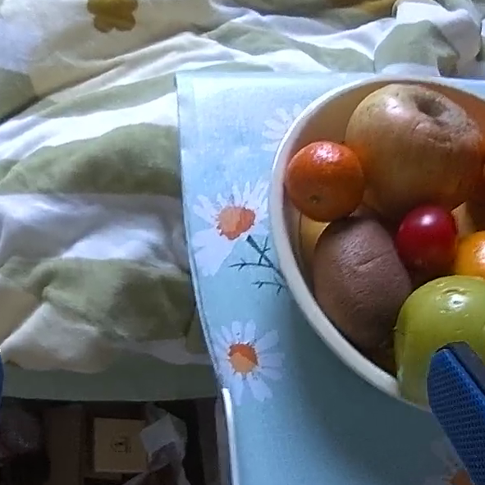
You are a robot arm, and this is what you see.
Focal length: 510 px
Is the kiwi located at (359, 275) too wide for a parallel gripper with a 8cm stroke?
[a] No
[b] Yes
a
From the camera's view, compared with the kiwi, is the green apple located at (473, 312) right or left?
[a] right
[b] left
a
